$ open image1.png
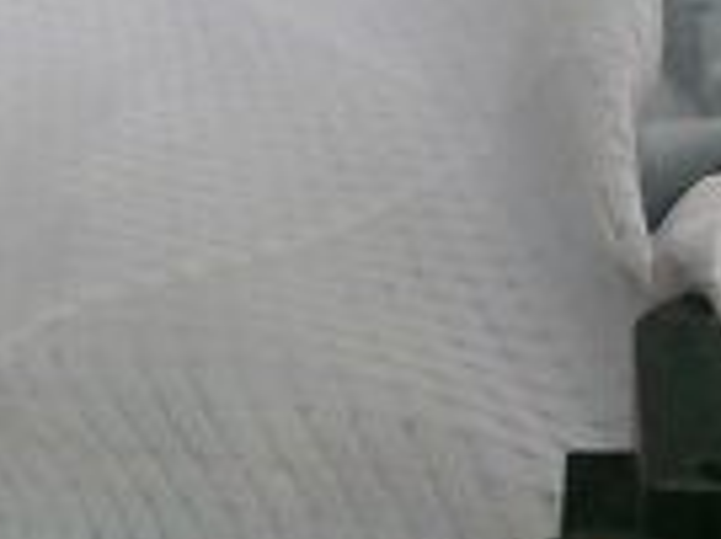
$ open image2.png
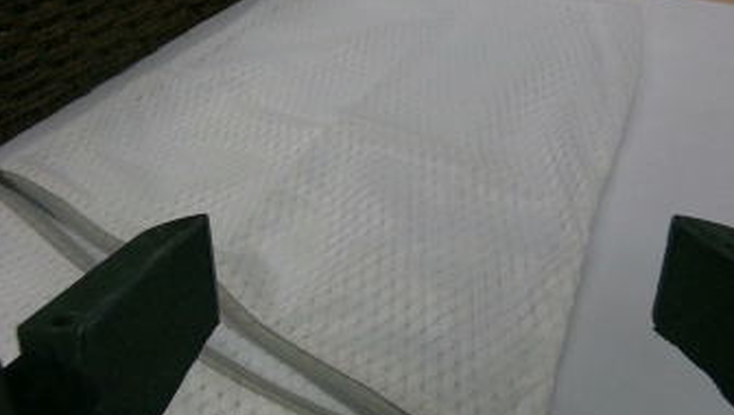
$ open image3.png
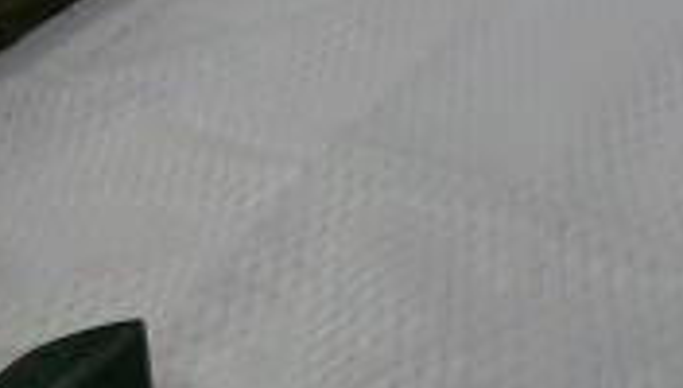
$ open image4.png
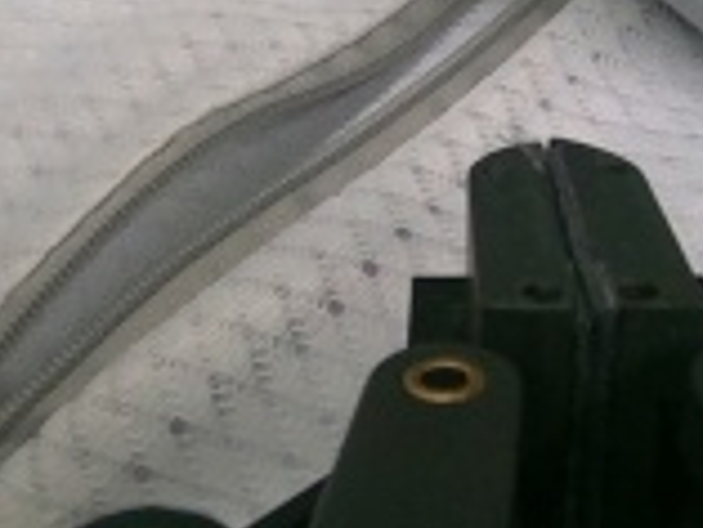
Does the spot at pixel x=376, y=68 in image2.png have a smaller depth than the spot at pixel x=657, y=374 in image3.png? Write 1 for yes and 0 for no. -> 0
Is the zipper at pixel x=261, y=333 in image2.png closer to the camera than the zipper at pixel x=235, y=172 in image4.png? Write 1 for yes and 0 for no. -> 0
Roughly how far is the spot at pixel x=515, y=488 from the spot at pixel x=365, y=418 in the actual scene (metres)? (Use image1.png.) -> 0.030m
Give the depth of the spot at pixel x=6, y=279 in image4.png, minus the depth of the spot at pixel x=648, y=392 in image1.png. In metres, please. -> 0.045m
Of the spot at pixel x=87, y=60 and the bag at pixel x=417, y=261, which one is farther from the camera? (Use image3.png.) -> The spot at pixel x=87, y=60
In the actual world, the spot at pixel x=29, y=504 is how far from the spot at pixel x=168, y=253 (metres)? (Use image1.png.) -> 0.058m
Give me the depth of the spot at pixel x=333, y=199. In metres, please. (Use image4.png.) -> 0.134m
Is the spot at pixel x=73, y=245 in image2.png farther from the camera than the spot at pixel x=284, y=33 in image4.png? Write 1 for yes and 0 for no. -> 1
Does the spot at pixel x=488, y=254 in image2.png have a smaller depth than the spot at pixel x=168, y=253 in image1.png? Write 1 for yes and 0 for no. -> 1
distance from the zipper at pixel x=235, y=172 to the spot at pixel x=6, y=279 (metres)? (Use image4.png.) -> 0.033m
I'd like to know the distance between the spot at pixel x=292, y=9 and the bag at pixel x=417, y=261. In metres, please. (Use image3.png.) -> 0.152m
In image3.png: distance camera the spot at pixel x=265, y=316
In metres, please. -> 0.224m
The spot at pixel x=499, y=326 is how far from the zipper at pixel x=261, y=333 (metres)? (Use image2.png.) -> 0.088m
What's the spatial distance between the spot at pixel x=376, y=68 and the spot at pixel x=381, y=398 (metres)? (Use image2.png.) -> 0.202m
